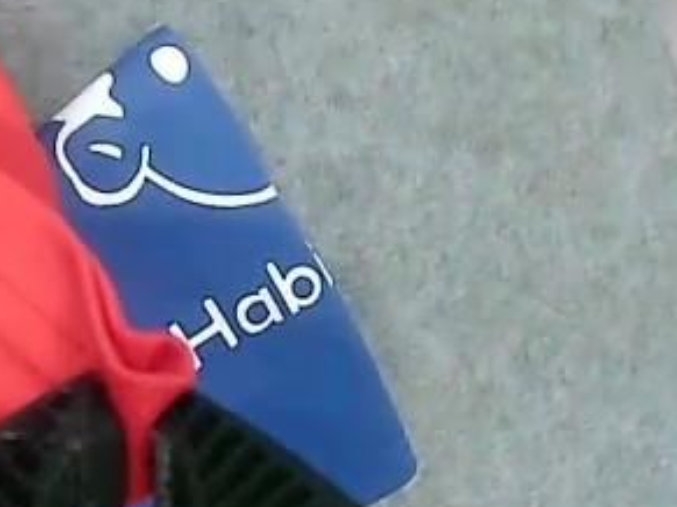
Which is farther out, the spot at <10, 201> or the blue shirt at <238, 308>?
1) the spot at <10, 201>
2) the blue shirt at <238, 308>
2

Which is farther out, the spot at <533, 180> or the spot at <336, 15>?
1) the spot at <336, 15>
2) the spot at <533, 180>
2

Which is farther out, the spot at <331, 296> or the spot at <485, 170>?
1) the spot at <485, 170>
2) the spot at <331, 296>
1

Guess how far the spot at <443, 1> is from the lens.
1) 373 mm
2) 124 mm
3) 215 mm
1

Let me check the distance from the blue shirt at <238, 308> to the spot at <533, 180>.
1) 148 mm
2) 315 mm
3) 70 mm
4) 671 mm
1

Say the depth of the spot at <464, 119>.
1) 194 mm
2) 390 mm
2

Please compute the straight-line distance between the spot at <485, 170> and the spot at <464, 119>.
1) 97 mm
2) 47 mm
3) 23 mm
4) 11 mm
3

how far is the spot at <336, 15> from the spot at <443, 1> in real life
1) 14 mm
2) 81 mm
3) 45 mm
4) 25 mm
3

